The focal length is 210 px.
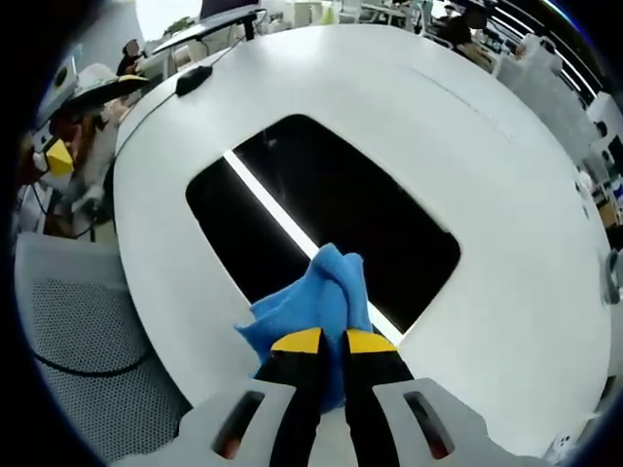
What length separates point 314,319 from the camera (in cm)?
11.6

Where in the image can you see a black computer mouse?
[195,78]

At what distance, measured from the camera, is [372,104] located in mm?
224

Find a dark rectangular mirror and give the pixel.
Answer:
(326, 220)

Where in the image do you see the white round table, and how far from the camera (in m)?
[438, 126], 0.217 m

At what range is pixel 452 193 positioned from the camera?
0.583 feet

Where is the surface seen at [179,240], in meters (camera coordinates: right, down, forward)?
(-0.131, 0.003, 0.154)

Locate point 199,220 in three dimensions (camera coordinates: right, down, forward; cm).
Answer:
(-10.9, -1.5, 15.6)

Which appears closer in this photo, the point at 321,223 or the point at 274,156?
the point at 321,223

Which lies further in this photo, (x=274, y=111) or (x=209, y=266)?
(x=274, y=111)

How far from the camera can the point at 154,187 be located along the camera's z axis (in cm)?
17.5

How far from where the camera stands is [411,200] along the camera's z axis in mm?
167

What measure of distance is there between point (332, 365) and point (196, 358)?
11.2 centimetres

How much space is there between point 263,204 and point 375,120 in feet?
0.541

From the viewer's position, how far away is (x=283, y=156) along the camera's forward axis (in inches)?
7.14

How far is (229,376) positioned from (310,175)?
0.179 metres

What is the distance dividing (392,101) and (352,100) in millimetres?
60

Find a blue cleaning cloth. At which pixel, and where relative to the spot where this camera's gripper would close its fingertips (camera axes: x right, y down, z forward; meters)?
[311,302], offset (-0.018, -0.016, -0.007)

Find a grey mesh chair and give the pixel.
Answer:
(88, 330)

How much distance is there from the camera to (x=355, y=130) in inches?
7.94

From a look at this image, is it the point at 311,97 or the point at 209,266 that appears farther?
the point at 311,97

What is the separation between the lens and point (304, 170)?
0.575ft
